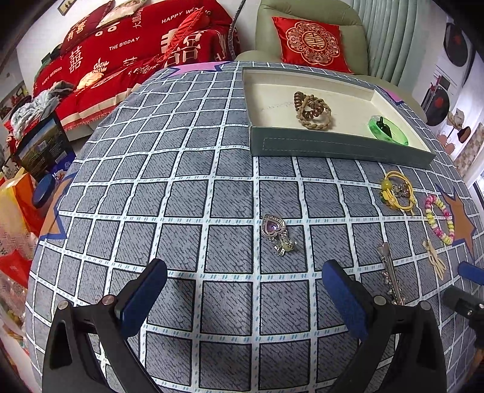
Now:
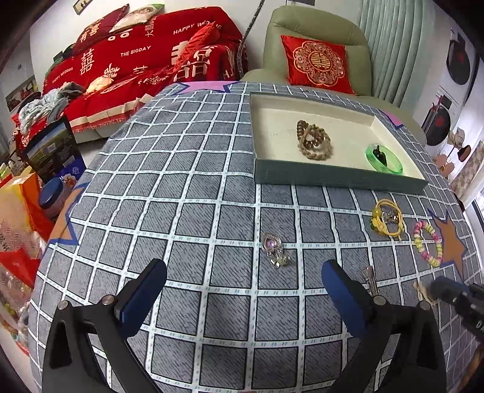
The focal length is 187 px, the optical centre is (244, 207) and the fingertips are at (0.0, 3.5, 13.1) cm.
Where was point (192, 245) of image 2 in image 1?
[184, 227]
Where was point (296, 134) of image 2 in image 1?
[294, 105]
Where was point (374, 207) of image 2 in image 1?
[383, 179]
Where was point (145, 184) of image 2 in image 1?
[133, 166]
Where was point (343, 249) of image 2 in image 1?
[355, 224]
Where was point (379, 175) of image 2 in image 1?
[386, 145]
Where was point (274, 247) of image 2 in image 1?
[277, 230]
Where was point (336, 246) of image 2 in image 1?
[346, 221]
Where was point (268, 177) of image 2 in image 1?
[266, 148]
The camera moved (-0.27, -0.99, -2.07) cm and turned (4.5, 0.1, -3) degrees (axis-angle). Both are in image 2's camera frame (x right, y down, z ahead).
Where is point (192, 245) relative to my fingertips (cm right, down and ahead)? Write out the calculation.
Match in image 1: (184, 227)
Lens distortion: too large to triangulate
Estimated depth ≈ 15.9 cm
Right of the camera ≈ -4.6 cm
Down from the camera ≈ 3.4 cm
Offset = (right, down, depth) − fingertips = (-4.6, 3.4, 15.9) − (0.0, 3.5, 13.1) = (-4.6, -0.1, 2.8) cm
Between the fingers? no
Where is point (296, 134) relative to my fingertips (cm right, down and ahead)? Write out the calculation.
Match in image 1: (294, 105)
Lens distortion: too large to triangulate
Estimated depth ≈ 24.8 cm
Right of the camera ≈ 7.6 cm
Down from the camera ≈ -10.5 cm
Offset = (right, down, depth) − fingertips = (7.6, -10.5, 24.8) − (0.0, 3.5, 13.1) = (7.6, -14.0, 11.7) cm
Between the fingers? no
